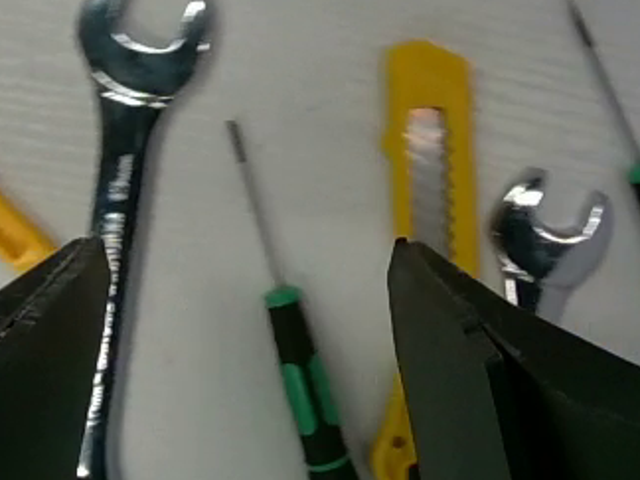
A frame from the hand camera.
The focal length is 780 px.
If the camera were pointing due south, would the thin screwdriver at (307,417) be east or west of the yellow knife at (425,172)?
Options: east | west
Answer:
east
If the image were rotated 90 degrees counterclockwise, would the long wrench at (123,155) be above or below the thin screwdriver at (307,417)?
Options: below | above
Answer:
below
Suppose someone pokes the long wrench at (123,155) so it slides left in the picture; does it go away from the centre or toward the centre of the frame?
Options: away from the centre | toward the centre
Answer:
away from the centre
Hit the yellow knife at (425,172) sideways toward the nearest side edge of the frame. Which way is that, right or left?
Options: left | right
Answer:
right
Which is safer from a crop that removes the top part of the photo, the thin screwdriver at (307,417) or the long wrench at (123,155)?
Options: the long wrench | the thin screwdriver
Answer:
the thin screwdriver
